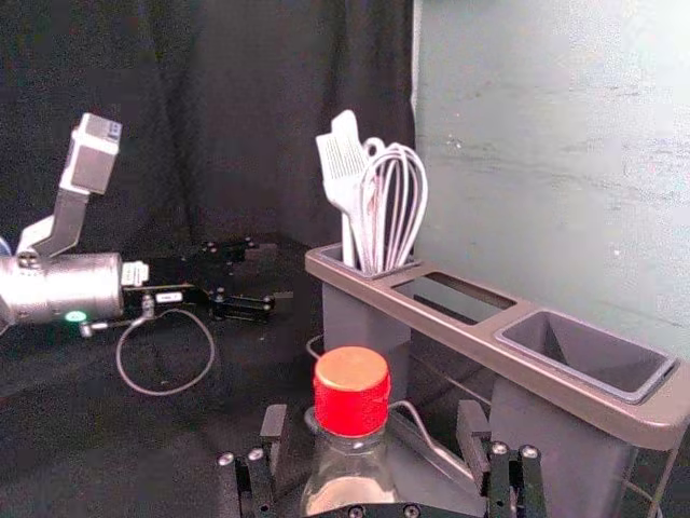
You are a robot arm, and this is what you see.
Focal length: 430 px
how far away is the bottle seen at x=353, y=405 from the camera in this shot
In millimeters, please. The camera is 156 millimeters from the bottle seen at x=353, y=405.
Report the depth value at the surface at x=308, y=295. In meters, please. The camera is 0.591 meters from the surface at x=308, y=295.
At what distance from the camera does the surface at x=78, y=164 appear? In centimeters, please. Its depth is about 27.4 centimeters.
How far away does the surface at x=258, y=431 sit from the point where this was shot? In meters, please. Roughly 0.354 meters from the viewpoint.
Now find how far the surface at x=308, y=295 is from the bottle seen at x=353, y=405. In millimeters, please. I'd say 439 millimeters.
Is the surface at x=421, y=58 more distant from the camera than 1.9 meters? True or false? False
